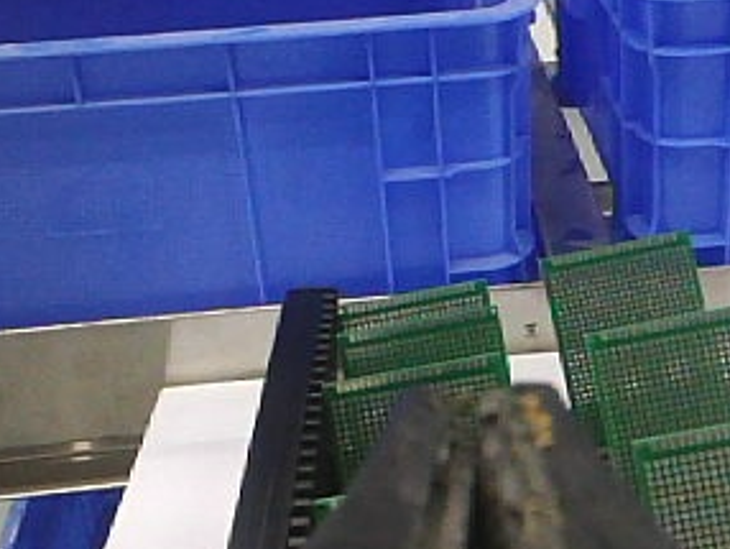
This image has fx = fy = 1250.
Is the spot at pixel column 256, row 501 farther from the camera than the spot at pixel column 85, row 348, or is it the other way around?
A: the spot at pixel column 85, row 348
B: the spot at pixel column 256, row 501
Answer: A
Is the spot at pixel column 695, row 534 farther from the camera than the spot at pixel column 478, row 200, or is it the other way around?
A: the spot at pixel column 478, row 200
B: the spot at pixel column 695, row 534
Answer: A
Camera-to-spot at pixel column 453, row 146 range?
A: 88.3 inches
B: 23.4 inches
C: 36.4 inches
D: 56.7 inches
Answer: B
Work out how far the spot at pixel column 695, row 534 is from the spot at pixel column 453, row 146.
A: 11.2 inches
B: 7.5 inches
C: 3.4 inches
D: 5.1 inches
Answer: A
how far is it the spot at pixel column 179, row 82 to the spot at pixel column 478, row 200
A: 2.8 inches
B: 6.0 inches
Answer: B
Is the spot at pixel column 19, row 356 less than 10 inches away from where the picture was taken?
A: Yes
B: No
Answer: B
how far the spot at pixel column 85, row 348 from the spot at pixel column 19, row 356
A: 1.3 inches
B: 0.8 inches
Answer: A
